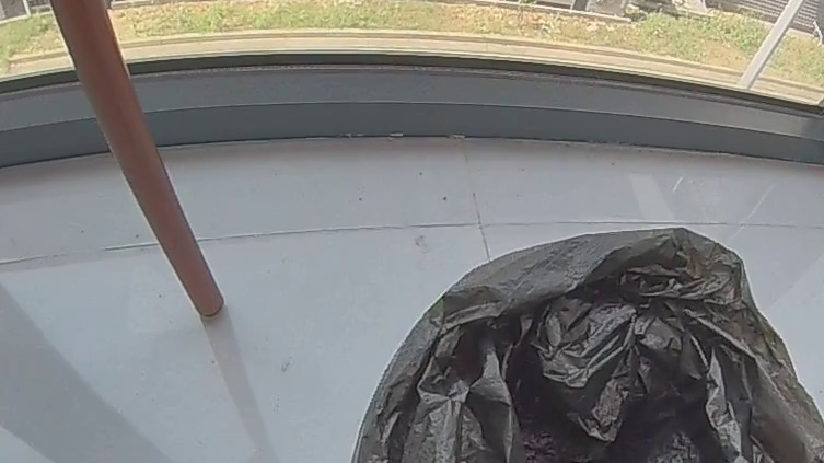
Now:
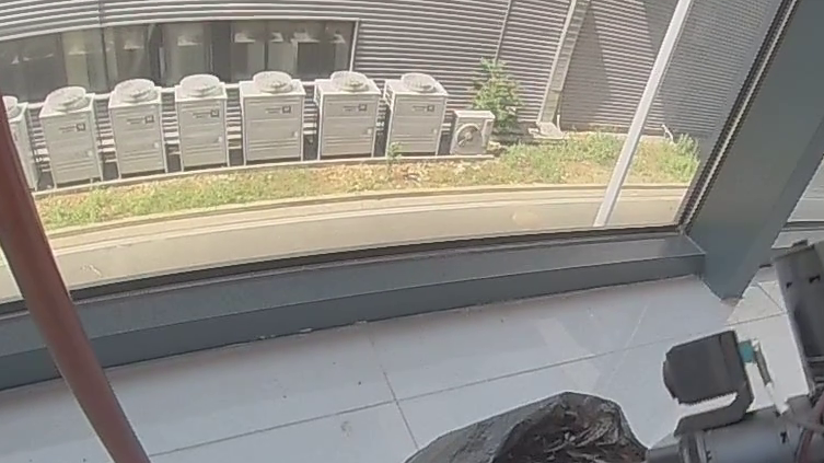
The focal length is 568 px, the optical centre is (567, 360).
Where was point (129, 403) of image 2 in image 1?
[185, 183]
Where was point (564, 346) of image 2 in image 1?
[677, 206]
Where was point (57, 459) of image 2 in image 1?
[108, 232]
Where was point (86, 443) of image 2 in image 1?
[135, 219]
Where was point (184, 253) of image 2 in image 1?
[278, 34]
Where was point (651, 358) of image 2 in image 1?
[767, 241]
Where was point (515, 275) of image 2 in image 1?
[638, 117]
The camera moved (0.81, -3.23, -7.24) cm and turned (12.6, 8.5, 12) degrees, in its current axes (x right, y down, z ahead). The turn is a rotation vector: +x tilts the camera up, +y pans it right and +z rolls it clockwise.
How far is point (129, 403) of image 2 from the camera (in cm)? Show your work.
Match in image 1: (185, 183)
Lens distortion: too large to triangulate
Estimated depth ~ 56.1 cm
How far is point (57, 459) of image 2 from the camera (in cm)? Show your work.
Match in image 1: (108, 232)
Lens distortion: too large to triangulate
Estimated depth ~ 48.3 cm
